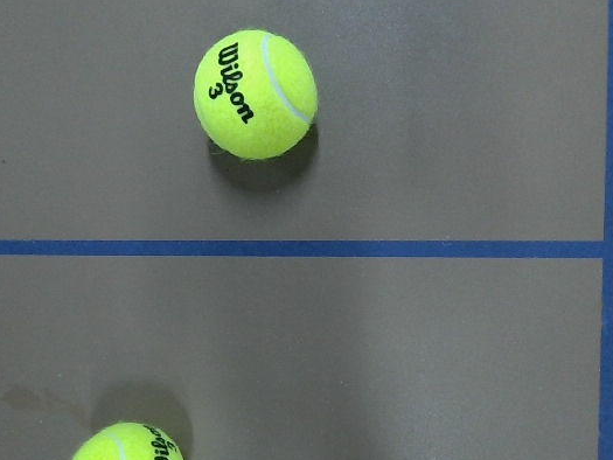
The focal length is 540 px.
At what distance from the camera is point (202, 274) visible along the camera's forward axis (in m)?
0.343

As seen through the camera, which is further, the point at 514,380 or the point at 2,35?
the point at 2,35

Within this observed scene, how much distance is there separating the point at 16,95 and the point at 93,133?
60 mm

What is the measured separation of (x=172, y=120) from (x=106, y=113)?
44mm

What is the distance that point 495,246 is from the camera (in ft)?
1.067

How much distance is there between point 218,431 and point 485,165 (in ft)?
0.772

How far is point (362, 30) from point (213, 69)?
10.4 cm

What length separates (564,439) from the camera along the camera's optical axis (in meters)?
0.322

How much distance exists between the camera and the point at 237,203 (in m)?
0.341

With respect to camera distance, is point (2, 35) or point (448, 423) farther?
point (2, 35)

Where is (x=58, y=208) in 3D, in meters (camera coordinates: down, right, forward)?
(-0.014, -0.163, 0.352)

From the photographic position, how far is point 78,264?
13.83 inches

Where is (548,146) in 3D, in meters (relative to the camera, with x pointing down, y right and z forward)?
(-0.049, 0.142, 0.322)

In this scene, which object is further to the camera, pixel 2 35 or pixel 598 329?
pixel 2 35

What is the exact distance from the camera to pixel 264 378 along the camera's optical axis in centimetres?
33.9

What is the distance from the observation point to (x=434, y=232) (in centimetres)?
32.9

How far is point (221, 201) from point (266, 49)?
0.103 m

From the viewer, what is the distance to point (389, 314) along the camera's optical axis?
332 millimetres

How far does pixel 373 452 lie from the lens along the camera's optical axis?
1.092 feet

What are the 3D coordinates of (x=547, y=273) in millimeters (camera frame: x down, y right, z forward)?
(26, 143, 322)

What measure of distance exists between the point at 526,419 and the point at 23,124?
1.214ft
